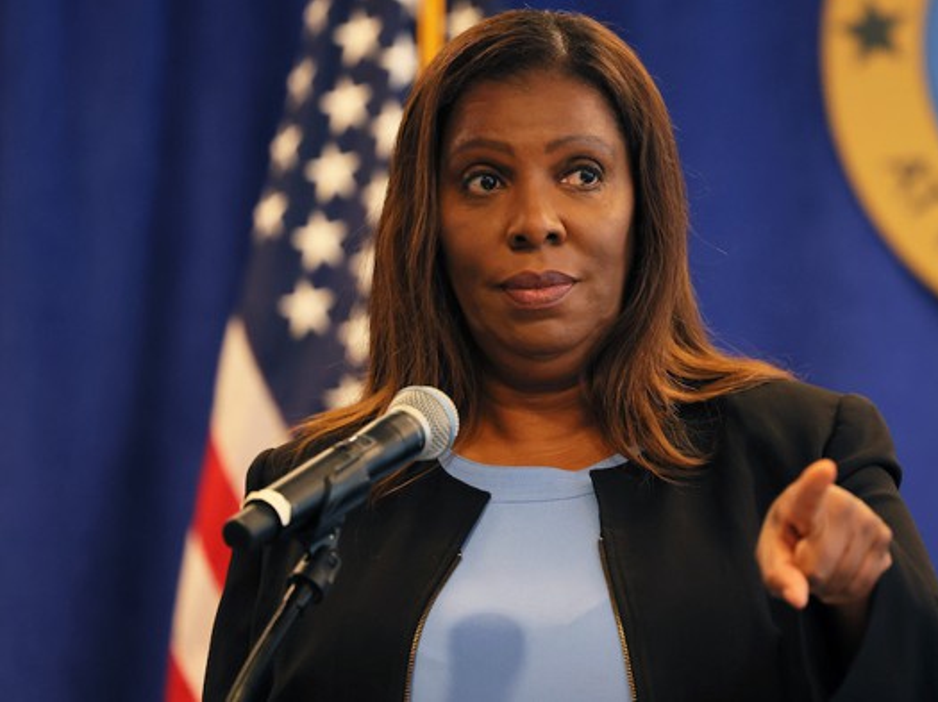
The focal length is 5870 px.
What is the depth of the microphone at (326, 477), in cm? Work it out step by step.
Opposite edges: (230, 548), (451, 399)
Real span across the view ~ 17.3 cm
Span in the image = sqrt((451 - 230)**2 + (548 - 399)**2) = 267 px
Distance = focal length * real span / span in the image = 5870 * 17.3 / 267 = 380.3 cm
